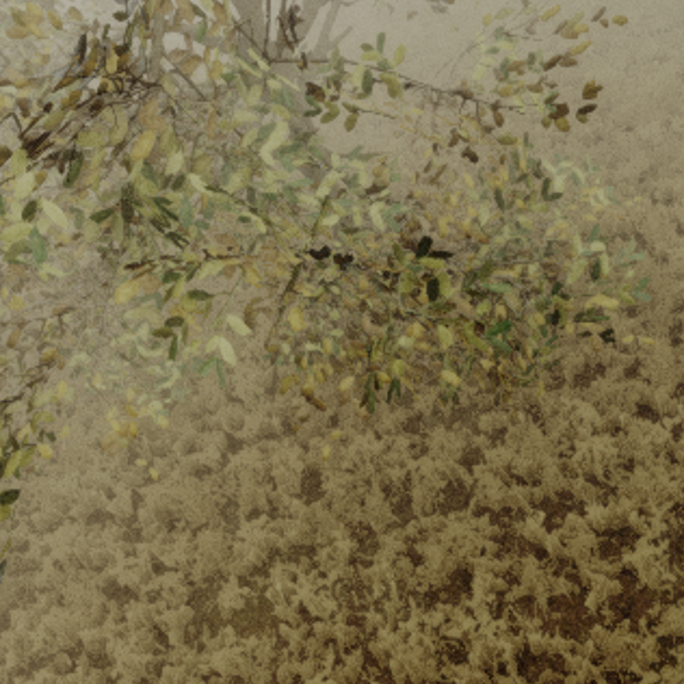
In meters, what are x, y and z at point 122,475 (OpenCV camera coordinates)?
(-3.11, 1.80, 10.04)

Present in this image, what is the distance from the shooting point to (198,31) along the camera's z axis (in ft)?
13.5

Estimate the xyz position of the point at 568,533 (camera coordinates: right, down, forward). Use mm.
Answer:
(2376, 1951, 7804)

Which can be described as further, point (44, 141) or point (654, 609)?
point (654, 609)

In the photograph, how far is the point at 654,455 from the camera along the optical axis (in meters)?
8.44

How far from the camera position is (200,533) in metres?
8.53

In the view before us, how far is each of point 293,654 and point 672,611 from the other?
3.77 meters

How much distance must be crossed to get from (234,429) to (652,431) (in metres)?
5.55

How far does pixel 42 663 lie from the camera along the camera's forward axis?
28.0 feet

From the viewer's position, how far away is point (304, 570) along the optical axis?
27.3ft

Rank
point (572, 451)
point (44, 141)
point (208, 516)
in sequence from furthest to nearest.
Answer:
point (208, 516)
point (572, 451)
point (44, 141)

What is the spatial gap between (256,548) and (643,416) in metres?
4.96

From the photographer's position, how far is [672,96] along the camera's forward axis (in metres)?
12.9

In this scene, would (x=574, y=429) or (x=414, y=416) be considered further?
(x=414, y=416)

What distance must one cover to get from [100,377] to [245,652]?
126 inches

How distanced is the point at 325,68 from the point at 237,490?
6.57 meters

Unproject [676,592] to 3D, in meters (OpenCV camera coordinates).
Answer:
(3.15, 2.29, 7.11)

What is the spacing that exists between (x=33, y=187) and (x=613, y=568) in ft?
22.0

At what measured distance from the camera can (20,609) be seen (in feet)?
28.7

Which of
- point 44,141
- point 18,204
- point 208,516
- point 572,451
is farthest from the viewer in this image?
point 208,516

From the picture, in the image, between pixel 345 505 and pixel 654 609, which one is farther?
pixel 345 505

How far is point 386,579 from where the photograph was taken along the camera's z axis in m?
8.21

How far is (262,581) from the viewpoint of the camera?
853 centimetres
